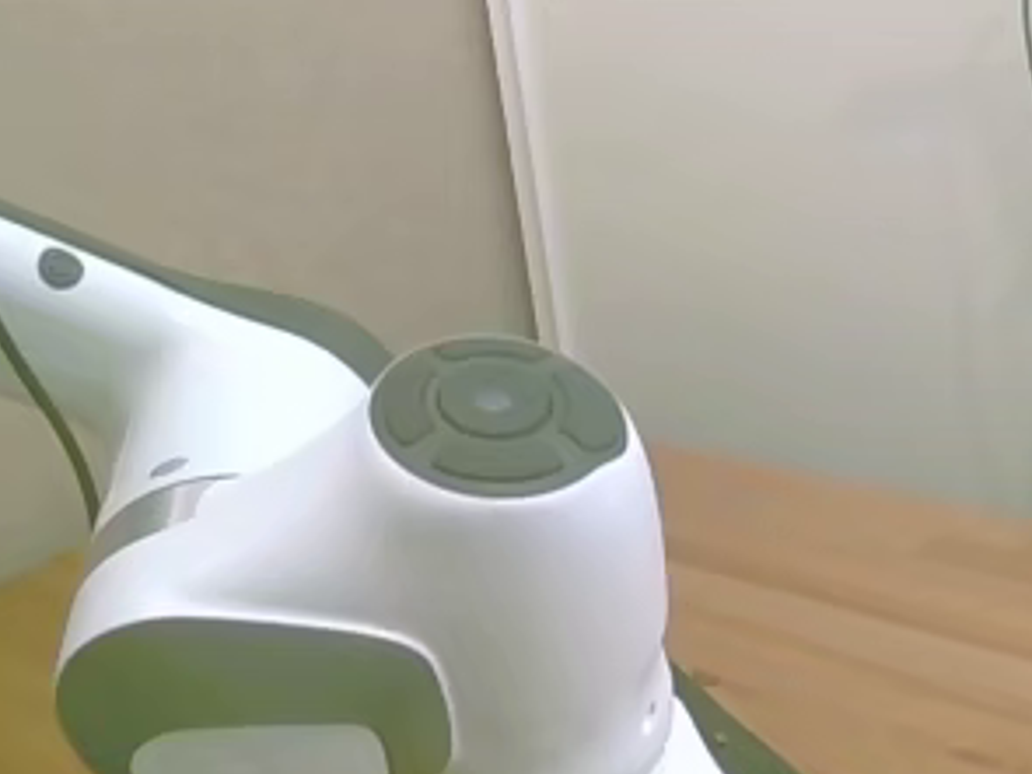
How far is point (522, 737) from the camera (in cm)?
40.4
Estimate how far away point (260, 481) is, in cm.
38.9
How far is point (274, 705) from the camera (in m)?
0.364
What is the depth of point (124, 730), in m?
0.369
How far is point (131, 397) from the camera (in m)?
0.461
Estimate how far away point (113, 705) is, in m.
0.369
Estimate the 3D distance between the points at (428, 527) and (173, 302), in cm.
15.1
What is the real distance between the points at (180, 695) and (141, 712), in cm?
1.2
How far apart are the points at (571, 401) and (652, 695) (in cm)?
11.0
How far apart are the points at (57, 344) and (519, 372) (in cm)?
16.3
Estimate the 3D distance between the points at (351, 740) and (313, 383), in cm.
12.2
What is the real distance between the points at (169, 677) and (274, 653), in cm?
2.8
